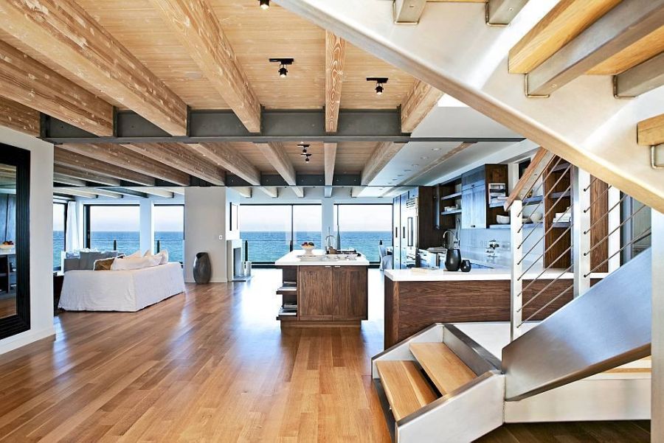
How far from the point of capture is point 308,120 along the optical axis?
466 centimetres

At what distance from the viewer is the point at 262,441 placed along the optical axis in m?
2.60

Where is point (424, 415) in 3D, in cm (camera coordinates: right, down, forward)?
(52, 108, 243)

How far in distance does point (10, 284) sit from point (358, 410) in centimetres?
402

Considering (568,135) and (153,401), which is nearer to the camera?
(568,135)

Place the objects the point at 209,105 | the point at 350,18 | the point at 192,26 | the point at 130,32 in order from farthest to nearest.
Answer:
1. the point at 209,105
2. the point at 130,32
3. the point at 192,26
4. the point at 350,18

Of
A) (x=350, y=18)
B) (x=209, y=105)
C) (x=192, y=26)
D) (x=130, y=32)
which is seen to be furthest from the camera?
(x=209, y=105)

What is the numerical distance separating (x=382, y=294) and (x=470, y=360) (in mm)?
5474

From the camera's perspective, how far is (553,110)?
1103 millimetres

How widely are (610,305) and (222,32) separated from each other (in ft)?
8.53

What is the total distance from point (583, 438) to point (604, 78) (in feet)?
7.84

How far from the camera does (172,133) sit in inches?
178

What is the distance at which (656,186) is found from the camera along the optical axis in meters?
1.09

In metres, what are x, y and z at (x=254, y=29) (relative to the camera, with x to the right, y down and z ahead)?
(-0.49, -1.23, 2.79)

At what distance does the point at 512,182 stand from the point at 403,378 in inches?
146

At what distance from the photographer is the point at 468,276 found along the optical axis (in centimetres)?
358

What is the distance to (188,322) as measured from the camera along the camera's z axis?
232 inches

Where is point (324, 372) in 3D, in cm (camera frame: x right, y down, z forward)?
(-6, 134, 385)

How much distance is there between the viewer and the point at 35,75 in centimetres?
333

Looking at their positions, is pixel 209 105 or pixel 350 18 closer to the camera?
pixel 350 18

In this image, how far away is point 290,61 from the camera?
325cm

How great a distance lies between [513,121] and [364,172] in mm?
7781

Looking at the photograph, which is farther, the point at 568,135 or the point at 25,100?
the point at 25,100
